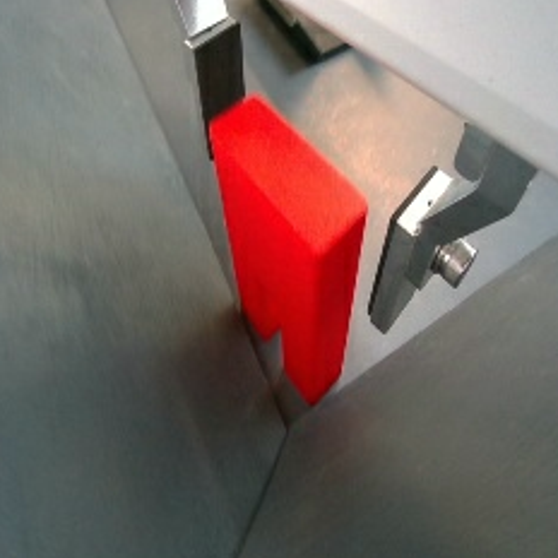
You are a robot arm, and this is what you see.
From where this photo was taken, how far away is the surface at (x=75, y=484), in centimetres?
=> 11.1
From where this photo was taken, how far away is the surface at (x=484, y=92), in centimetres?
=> 6.3
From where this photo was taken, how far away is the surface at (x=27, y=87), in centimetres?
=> 20.8
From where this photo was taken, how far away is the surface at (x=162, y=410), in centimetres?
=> 14.4
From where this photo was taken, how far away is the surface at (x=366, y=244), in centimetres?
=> 24.3
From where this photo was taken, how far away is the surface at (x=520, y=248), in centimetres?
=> 23.4
